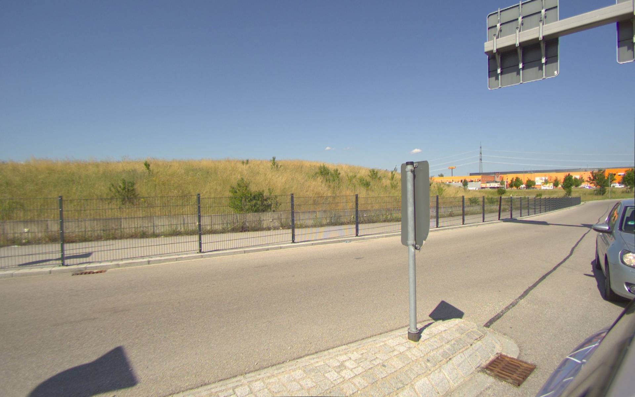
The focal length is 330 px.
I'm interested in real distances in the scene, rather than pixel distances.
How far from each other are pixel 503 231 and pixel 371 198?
1334 centimetres

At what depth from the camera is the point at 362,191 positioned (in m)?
24.0

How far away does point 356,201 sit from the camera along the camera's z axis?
23.3m

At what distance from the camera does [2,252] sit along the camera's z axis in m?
8.38

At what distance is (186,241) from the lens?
10.2m

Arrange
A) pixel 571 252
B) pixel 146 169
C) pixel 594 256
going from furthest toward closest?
pixel 146 169, pixel 571 252, pixel 594 256

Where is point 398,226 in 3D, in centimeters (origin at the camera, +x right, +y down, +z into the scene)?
(384, 140, 1486)

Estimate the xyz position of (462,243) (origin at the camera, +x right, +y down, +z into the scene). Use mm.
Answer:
(4424, 1400, 9713)

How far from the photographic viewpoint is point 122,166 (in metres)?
20.2

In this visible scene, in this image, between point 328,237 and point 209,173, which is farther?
point 209,173

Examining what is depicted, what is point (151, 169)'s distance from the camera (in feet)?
68.1

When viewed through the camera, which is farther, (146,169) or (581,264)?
(146,169)

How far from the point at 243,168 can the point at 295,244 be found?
16814mm

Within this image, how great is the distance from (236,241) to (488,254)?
22.5 feet

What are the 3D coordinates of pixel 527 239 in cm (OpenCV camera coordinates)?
(701, 142, 1074)

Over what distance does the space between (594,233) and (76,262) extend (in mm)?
17472

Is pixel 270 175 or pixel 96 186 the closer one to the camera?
pixel 96 186

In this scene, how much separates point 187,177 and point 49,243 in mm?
9264

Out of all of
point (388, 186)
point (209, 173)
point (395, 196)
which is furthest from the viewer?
point (388, 186)

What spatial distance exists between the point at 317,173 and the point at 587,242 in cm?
1861

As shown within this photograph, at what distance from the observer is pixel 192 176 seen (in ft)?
69.8

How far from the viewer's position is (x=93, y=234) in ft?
35.0

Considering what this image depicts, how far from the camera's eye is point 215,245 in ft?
29.8
